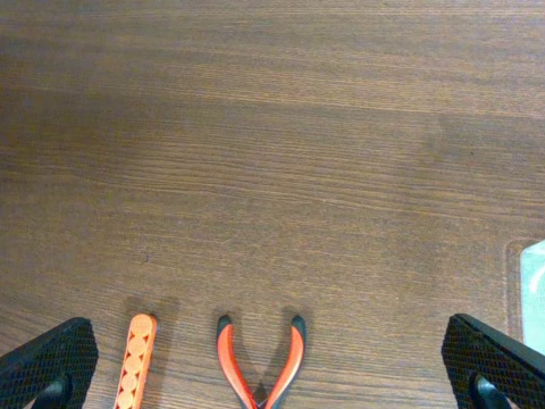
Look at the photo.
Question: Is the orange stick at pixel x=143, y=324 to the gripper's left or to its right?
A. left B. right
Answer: A.

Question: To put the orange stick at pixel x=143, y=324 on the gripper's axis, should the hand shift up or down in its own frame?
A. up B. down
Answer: B.

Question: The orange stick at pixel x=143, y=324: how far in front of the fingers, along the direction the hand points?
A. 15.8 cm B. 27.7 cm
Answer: A.

